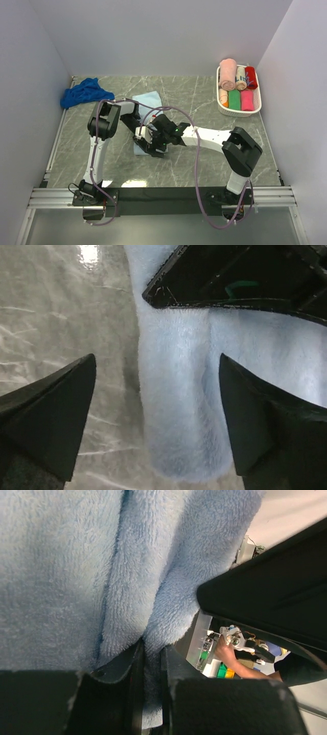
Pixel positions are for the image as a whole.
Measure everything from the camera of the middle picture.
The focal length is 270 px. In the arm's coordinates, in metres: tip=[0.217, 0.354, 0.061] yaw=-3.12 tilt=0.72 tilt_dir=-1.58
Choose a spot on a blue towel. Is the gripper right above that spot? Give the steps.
Blue towel: at (176, 391)
Going straight down, the gripper lands at: (156, 356)
Error right in the picture: about 0.012 m
Error up in the picture: about -0.020 m
Picture right, in the arm's axes = (cos(yaw), sin(yaw)) = (cos(-3.12), sin(-3.12)) = (-1.000, -0.022)
Picture up, in the arm's axes = (-sin(yaw), cos(yaw)) = (0.022, -1.000)
Move = error right * picture right + error up * picture up = 0.012 * (-1.000, -0.022) + (-0.020) * (0.022, -1.000) = (-0.012, 0.020) m
New position = tip + move = (0.217, 0.354) + (-0.012, 0.020) = (0.205, 0.374) m
Length of the move = sqrt((-0.012)^2 + 0.020^2) = 0.023 m
Lined up (within 0.02 m)? 0.023 >= 0.02, so no
